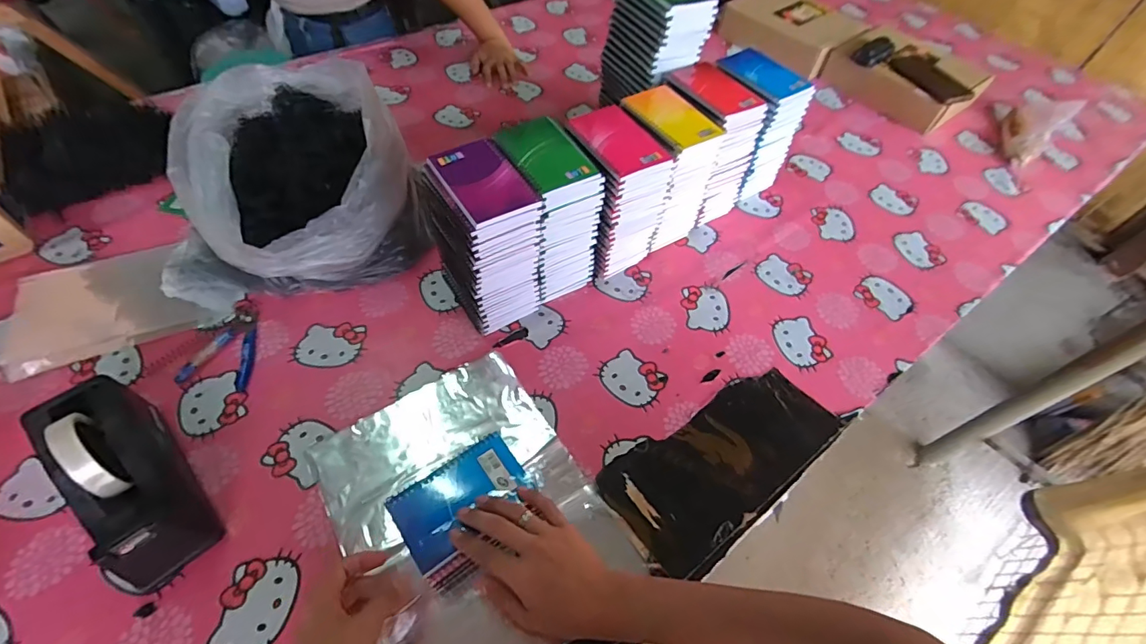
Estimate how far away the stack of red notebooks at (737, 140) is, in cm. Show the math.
Edges: (695, 64), (728, 213)
Real size ≈ 24.5 cm
Size in pixels = √((728 - 695)² + (213 - 64)²) = 153 px
Focal length ≈ 490 px
Depth = focal length · real size / size in pixels = 490 · 24.5 / 153 = 78.5 cm
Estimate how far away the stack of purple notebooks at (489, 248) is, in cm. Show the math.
Edges: (464, 144), (519, 319)
Real size ≈ 23.8 cm
Size in pixels = √((519 - 464)² + (319 - 144)²) = 183 px
Depth = focal length · real size / size in pixels = 490 · 23.8 / 183 = 63.7 cm
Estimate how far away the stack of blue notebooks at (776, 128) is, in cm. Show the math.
Edges: (743, 49), (766, 189)
Real size ≈ 24.1 cm
Size in pixels = √((766 - 743)² + (189 - 49)²) = 142 px
Depth = focal length · real size / size in pixels = 490 · 24.1 / 142 = 83.2 cm
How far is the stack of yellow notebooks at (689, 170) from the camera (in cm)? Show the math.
Edges: (656, 86), (686, 236)
Real size ≈ 23.2 cm
Size in pixels = √((686 - 656)² + (236 - 86)²) = 153 px
Depth = focal length · real size / size in pixels = 490 · 23.2 / 153 = 74.3 cm
